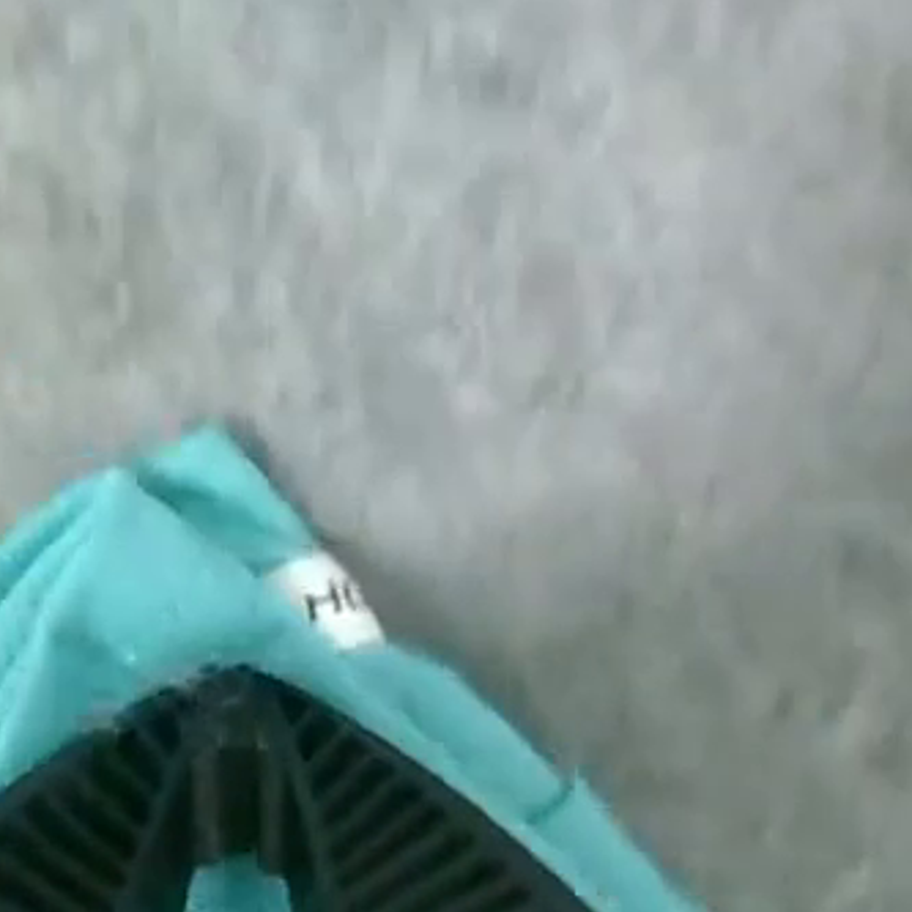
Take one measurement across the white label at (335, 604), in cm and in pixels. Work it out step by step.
True span ~ 1.2 cm
Edge pixels: (291, 559), (376, 645)
Span in pixels = sqrt((376 - 291)**2 + (645 - 559)**2) = 121 px
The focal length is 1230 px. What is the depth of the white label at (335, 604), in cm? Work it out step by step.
Depth = focal length * true span / span in pixels = 1230 * 1.2 / 121 = 12.2 cm
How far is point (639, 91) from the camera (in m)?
0.117
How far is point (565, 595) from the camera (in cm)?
12.7
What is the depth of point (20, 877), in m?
0.097
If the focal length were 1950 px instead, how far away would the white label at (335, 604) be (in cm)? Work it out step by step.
Depth = focal length * true span / span in pixels = 1950 * 1.2 / 121 = 19.3 cm
